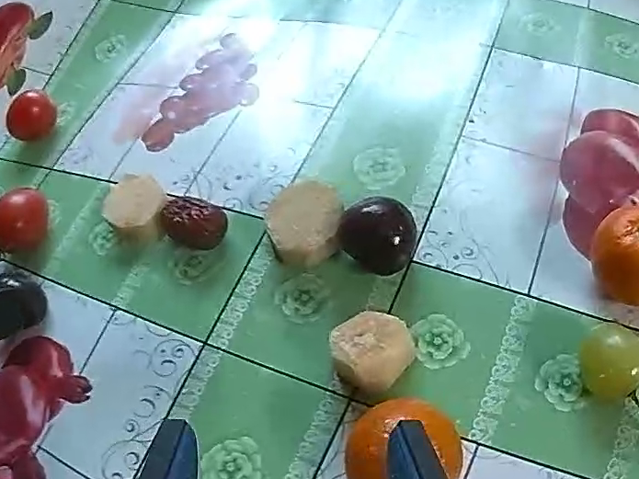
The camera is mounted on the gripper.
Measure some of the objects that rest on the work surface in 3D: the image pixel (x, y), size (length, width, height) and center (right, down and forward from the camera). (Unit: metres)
- dark purple fruit: [379, 233], [0.025, 0.022, 0.024], [0.022, 0.002, 0.208] m
- beige root vegetable piece: [302, 220], [0.030, 0.027, 0.018], [-0.005, -0.004, 0.222] m

